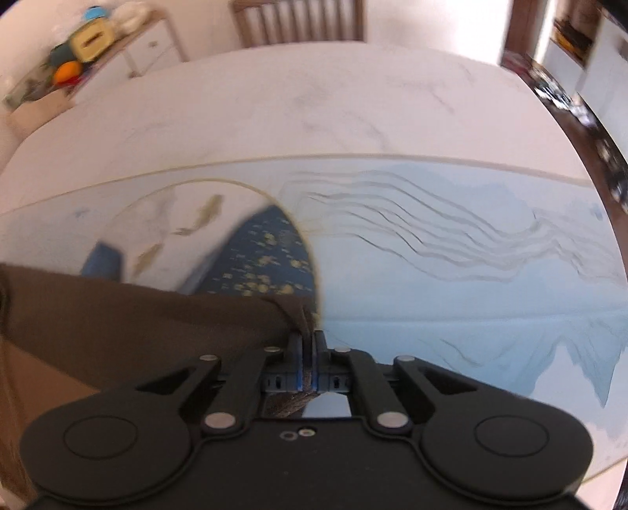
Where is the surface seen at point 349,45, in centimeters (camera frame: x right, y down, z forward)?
(6.5, -32.8, 34.8)

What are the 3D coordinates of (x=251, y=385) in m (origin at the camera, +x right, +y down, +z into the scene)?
(-0.014, 0.031, 0.071)

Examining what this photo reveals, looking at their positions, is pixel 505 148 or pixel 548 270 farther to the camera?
pixel 505 148

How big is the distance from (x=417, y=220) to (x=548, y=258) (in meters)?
0.12

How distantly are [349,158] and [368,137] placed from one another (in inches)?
1.39

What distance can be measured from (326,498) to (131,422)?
0.04m

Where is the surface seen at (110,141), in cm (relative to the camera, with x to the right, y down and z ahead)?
(-28.1, -17.7, 32.6)

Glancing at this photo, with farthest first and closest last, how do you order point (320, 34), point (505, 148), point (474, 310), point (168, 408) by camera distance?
point (320, 34)
point (505, 148)
point (474, 310)
point (168, 408)

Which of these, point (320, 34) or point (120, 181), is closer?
point (120, 181)

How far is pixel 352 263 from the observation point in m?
0.20

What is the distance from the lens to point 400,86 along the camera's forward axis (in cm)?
28.4

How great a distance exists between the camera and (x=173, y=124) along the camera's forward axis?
30.7cm

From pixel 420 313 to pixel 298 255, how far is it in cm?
9.2

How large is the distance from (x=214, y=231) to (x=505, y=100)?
0.37 metres

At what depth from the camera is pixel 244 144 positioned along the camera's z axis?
26.6 cm

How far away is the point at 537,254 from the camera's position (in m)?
0.18

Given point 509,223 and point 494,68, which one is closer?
point 509,223

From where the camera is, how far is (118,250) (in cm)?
23.2

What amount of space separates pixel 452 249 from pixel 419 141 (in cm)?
11.4

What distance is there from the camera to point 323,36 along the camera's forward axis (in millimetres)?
786

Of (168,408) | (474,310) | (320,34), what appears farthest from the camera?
(320,34)

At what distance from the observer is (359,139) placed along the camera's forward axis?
0.817 feet

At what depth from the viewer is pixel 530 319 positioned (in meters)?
0.16
